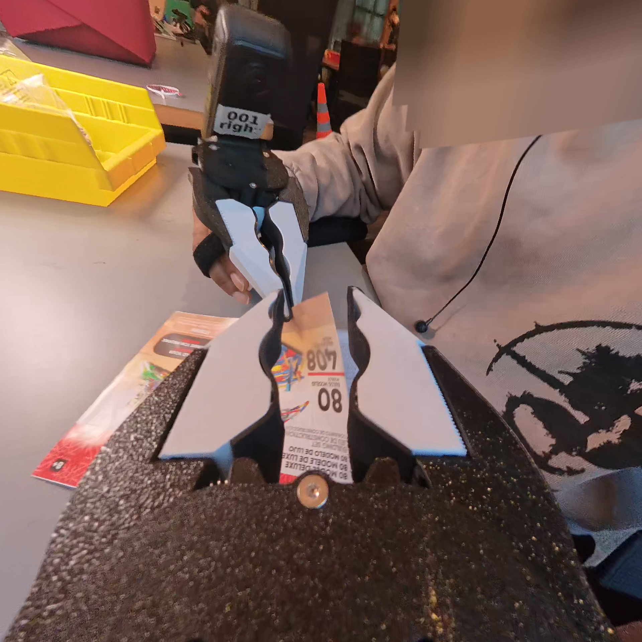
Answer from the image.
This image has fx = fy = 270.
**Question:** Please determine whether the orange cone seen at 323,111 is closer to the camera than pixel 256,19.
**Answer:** Nope.

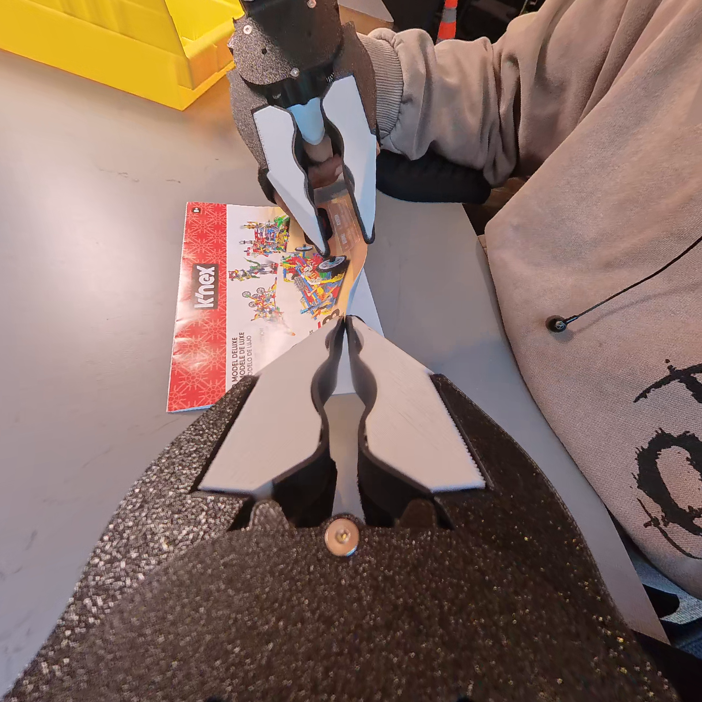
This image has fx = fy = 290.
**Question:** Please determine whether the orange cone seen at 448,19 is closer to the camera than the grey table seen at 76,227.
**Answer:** Nope.

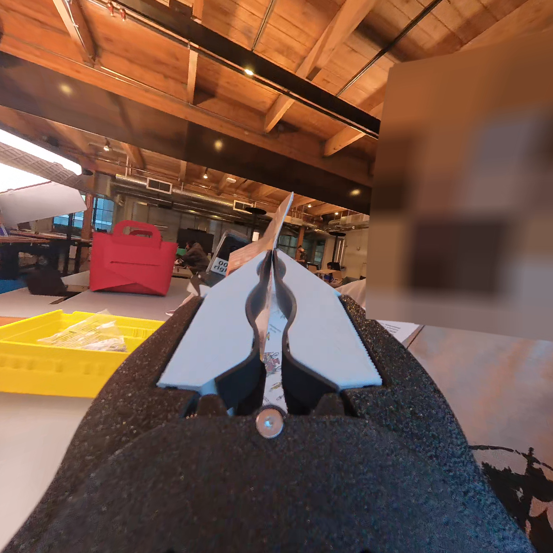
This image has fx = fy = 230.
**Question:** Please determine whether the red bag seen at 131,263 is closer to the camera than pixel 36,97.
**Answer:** Yep.

